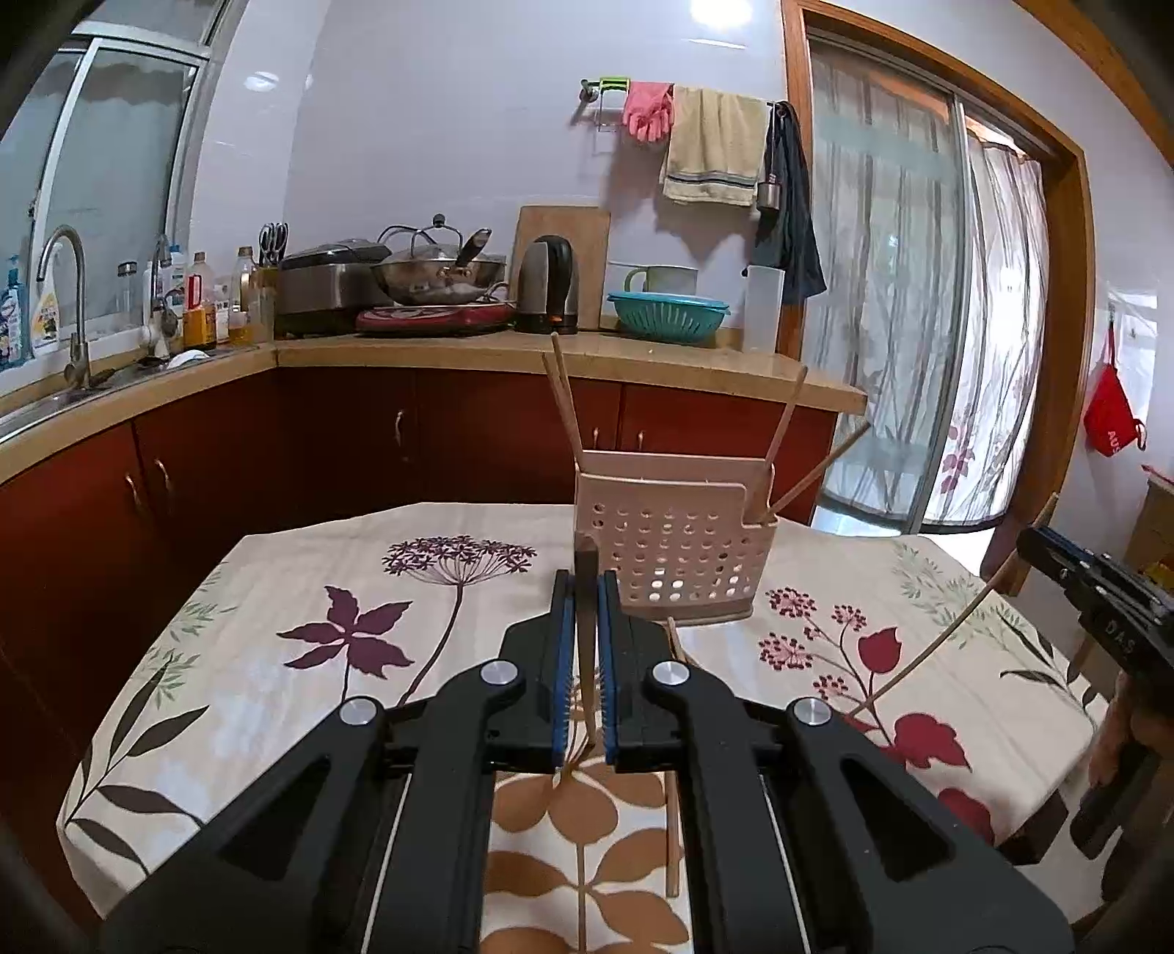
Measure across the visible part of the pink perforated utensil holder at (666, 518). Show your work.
Actual size ≈ 14.8 cm
Edge pixels: (671, 615), (678, 455)
Apparent size = √((678 - 671)² + (615 - 455)²) = 160 px
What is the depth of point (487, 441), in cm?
78.0
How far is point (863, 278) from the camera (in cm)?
122.6
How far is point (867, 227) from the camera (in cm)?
116.4
